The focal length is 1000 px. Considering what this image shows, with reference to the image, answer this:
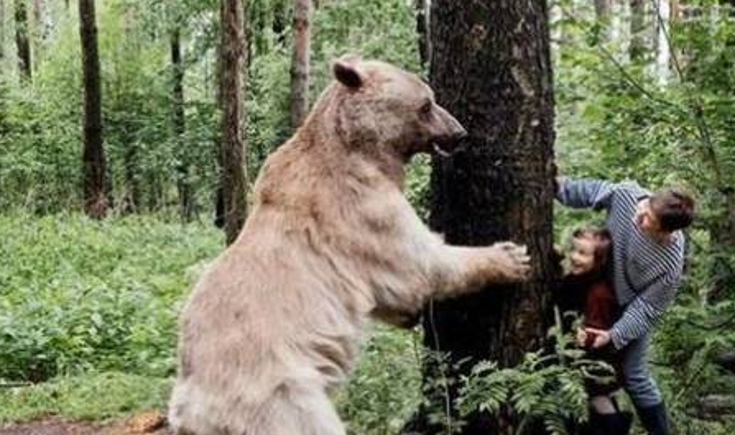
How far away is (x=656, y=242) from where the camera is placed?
5.47 meters

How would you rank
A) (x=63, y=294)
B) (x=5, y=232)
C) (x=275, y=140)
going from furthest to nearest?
1. (x=275, y=140)
2. (x=5, y=232)
3. (x=63, y=294)

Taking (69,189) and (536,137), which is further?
(69,189)

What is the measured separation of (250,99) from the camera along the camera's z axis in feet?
78.8

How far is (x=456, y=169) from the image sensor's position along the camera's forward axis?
17.3ft

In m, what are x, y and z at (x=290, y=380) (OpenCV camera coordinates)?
(-0.35, 0.73, 4.47)

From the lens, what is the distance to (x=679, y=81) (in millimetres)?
6977

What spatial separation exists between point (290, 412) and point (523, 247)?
1528 mm

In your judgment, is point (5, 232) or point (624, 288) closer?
point (624, 288)

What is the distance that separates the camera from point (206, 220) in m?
25.8

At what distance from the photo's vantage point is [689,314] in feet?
21.9

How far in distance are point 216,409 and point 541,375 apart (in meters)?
1.54

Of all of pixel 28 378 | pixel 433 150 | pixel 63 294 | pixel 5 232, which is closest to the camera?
pixel 433 150

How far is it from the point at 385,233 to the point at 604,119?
324cm

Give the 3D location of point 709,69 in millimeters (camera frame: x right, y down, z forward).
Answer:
(2330, -1008, 6871)

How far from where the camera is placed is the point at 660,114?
6.90m

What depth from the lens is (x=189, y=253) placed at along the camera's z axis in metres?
16.9

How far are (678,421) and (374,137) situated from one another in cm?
279

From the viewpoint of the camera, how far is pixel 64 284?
497 inches

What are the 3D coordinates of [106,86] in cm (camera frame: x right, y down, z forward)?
(-697, -350, 2677)

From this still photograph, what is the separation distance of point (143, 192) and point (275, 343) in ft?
80.4

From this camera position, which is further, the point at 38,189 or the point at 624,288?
the point at 38,189

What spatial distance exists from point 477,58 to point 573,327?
58.0 inches
